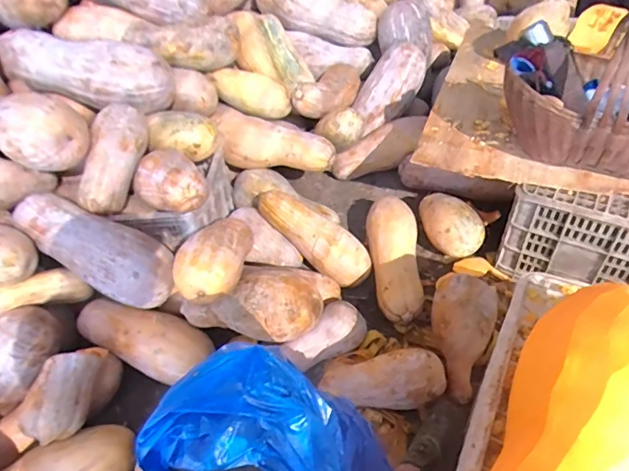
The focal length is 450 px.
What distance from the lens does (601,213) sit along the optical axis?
3.007ft

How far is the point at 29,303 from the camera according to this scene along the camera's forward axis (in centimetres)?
91.9

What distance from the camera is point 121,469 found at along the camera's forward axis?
0.805 meters

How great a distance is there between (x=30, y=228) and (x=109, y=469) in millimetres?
490

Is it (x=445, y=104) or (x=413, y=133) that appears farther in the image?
(x=413, y=133)

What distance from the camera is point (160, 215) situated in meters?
1.008

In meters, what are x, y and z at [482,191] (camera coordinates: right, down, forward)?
(0.485, -0.127, 1.284)

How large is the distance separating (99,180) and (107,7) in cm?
55.6

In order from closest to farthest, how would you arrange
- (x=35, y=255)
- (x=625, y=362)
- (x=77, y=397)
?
(x=625, y=362)
(x=77, y=397)
(x=35, y=255)

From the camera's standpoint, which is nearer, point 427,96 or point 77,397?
point 77,397

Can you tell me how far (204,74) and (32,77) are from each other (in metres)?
0.440

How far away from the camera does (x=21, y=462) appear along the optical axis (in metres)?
0.786

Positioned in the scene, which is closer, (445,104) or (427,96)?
(445,104)

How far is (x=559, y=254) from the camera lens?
1.016 m

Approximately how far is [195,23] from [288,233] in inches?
24.96

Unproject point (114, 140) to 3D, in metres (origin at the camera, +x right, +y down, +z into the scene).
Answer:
(-0.440, -0.208, 0.981)

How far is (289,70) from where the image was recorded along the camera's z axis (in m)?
1.475

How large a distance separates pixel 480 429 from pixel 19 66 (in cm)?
128.0

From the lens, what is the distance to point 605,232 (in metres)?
0.932

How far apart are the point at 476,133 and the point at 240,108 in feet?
2.223

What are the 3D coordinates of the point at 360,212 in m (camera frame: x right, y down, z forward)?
(0.139, -0.068, 1.344)

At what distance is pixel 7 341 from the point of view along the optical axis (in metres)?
0.812

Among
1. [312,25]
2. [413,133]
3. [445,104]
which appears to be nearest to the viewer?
[445,104]
